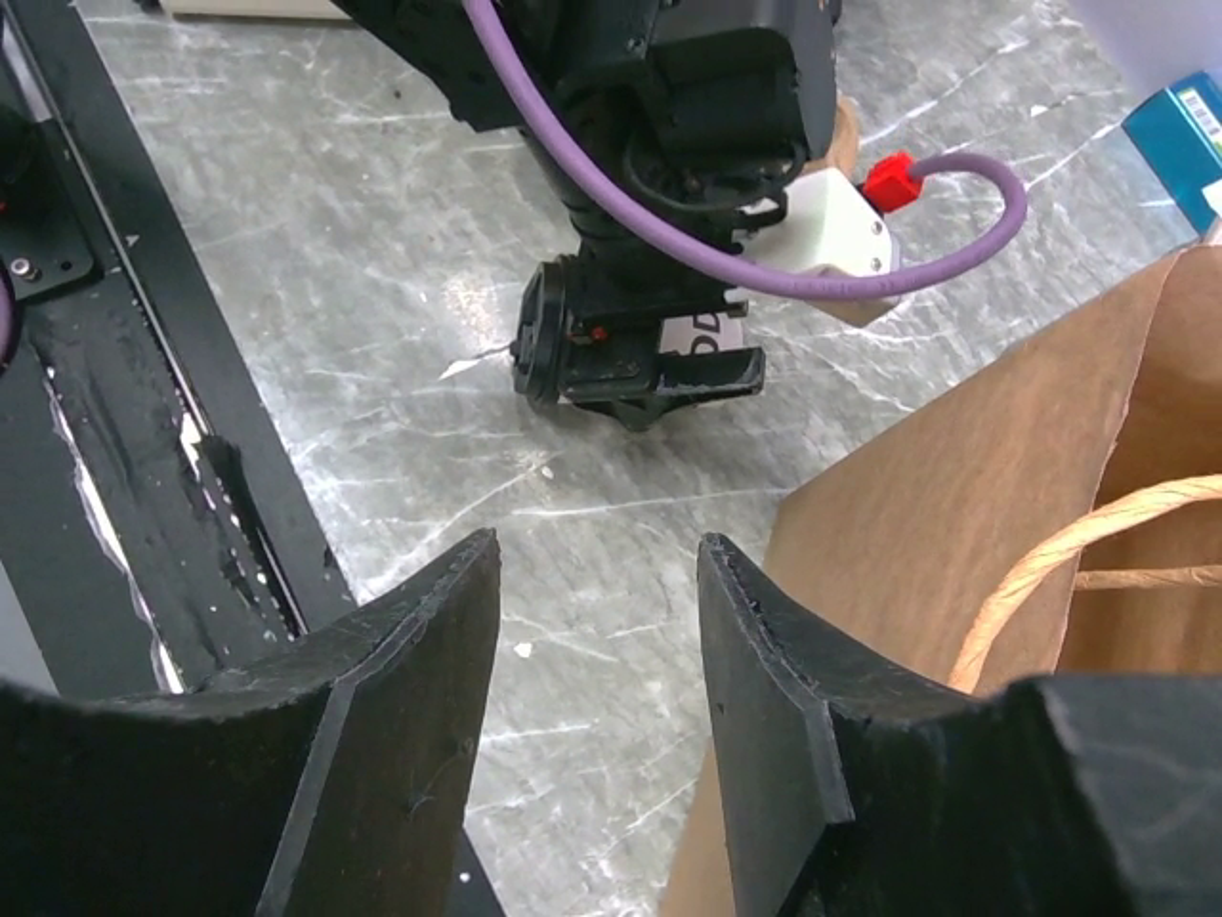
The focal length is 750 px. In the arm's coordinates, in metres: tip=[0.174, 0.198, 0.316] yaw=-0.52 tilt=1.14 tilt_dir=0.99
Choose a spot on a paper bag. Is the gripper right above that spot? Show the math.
Paper bag: pixel (1096, 411)
Spot straight below the gripper: (557, 620)
Gap right in the image ≈ 0.125 m
Gap up in the image ≈ 0.038 m
Image right, in the arm's axes = (cos(yaw), sin(yaw)) = (cos(-0.52), sin(-0.52)) = (0.868, -0.497)
Image up, in the arm's axes = (-sin(yaw), cos(yaw)) = (0.497, 0.868)
Move = gap right × image right + gap up × image up = 0.125 × (0.868, -0.497) + 0.038 × (0.497, 0.868) = (0.127, -0.029) m
Goal = tip + move = (0.174, 0.198) + (0.127, -0.029) = (0.301, 0.169) m
Length of the move = √(0.127² + (-0.029)²) = 0.130 m
Lined up (within 0.02 m)? 0.130 ≥ 0.02, so no
